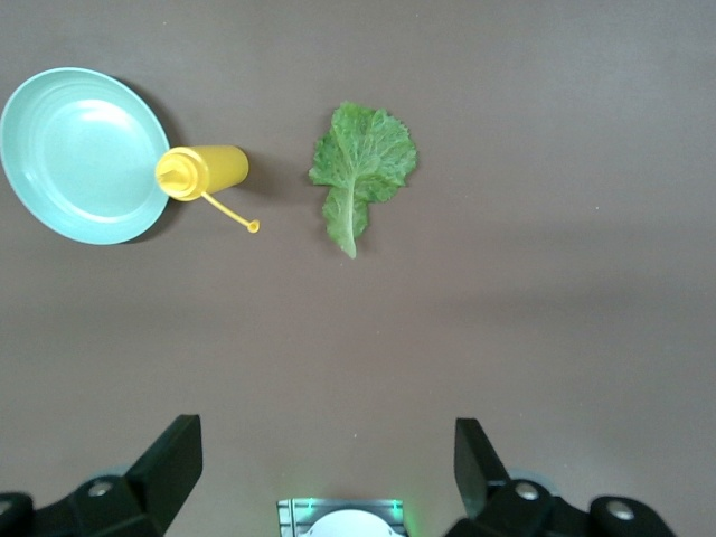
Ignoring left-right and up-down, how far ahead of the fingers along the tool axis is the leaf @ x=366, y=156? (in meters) 0.349 meters
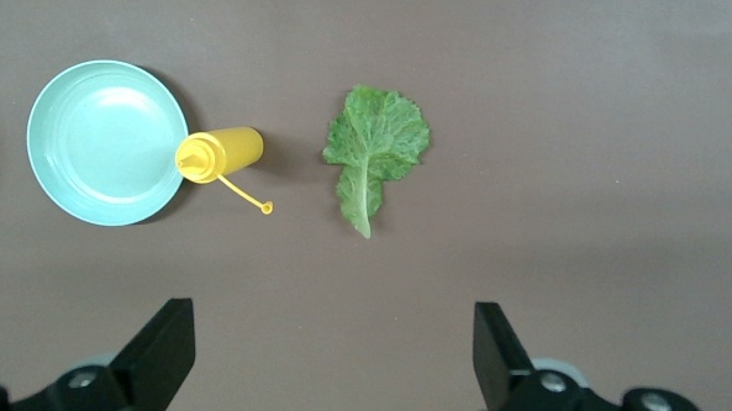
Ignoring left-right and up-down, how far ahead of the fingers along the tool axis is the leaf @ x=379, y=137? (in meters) 0.393 meters
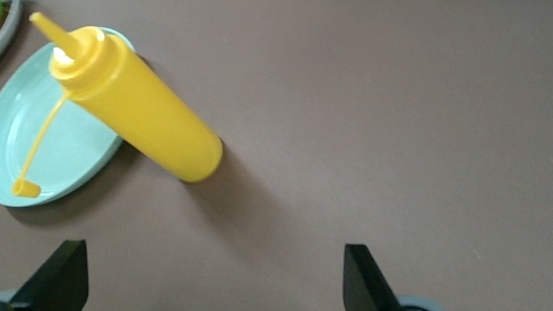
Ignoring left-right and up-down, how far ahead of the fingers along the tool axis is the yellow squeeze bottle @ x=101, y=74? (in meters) 0.084 meters
